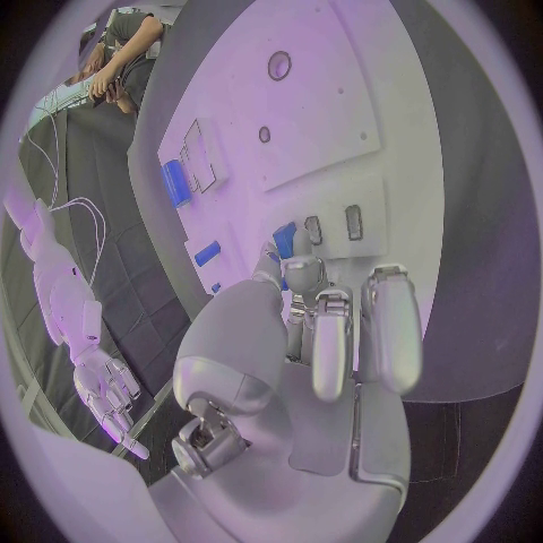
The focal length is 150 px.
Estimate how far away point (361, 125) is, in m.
0.077
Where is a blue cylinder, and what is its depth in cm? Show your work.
Position in the image: (212, 249)
Edges: (197, 261), (218, 245)
Span in the image = sqrt((218 - 197)^2 + (261 - 245)^2) = 26 px
True span: about 3.8 cm
Depth = focal length * true span / span in the image = 150 * 3.8 / 26 = 21.9 cm
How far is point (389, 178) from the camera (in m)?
0.085
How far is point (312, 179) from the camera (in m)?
0.118
